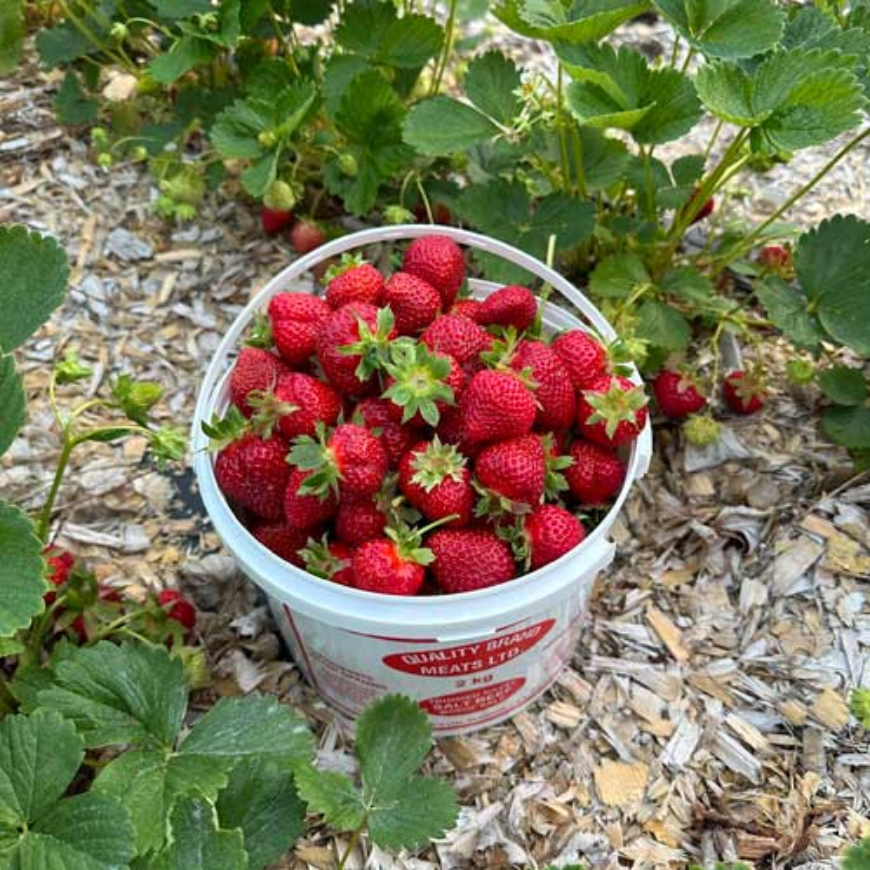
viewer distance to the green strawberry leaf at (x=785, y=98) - 0.699 m
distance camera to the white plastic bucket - 0.626 m
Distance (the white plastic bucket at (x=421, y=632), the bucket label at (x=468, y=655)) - 0.045 m
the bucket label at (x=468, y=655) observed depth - 0.664 m
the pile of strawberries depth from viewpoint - 0.672 m
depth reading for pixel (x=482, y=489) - 0.647 m
